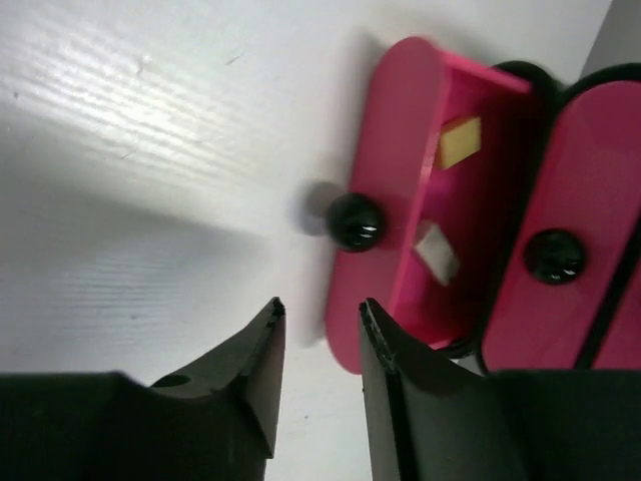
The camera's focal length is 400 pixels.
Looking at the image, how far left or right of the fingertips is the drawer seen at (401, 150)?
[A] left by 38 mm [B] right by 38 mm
B
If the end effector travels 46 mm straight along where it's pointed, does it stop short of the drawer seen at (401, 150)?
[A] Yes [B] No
A
